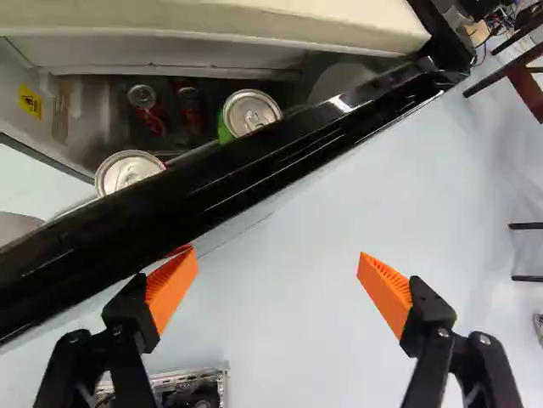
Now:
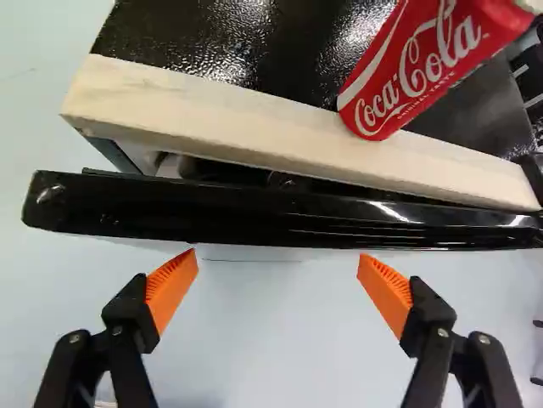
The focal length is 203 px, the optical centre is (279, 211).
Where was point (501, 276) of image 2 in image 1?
[473, 188]
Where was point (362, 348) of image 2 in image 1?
[345, 280]
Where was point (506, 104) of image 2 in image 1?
out of view
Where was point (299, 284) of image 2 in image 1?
[273, 234]
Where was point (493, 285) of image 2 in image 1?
[465, 198]
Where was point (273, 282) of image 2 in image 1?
[246, 238]
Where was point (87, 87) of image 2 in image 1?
out of view
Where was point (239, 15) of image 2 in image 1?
out of view
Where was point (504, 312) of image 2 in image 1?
[479, 221]
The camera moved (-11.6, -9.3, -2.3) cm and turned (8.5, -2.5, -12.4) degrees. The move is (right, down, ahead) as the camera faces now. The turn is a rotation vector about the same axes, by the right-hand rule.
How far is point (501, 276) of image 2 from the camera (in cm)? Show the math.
Same point in image 1: (473, 188)
Lens distortion: too large to triangulate
Depth ≈ 125.8 cm
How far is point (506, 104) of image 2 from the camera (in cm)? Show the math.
Same point in image 1: out of view, so can't triangulate
Depth ≈ 25.2 cm
